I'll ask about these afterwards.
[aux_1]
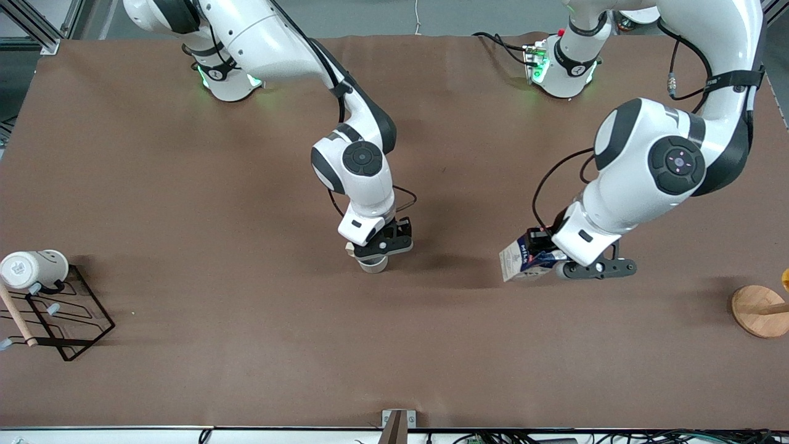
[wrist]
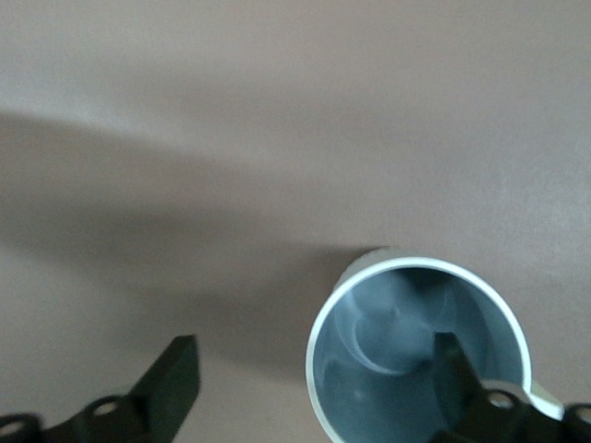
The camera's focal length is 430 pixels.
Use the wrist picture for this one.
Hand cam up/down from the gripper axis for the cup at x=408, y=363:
down
